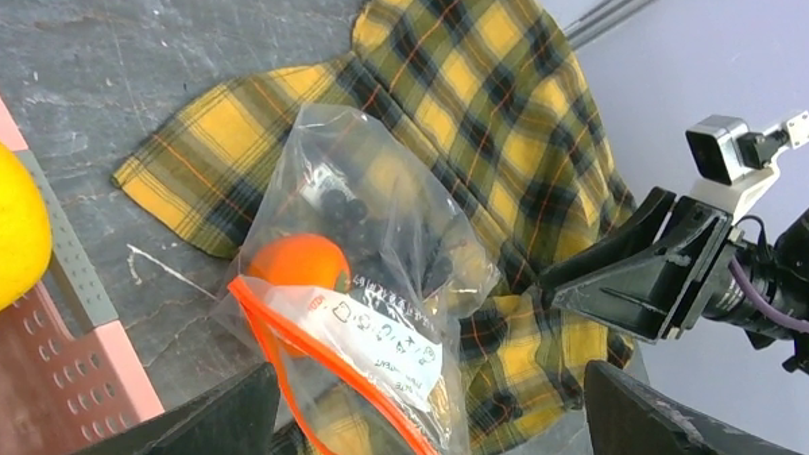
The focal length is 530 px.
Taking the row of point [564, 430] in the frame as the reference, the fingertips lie above it.
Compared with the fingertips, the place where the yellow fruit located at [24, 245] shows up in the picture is higher.
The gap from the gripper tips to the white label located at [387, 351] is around 17.4 cm.
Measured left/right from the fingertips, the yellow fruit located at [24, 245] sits 14.0 cm to the left.
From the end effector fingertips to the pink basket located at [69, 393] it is 20.2 cm.
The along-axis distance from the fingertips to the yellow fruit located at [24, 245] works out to 5.0 cm.
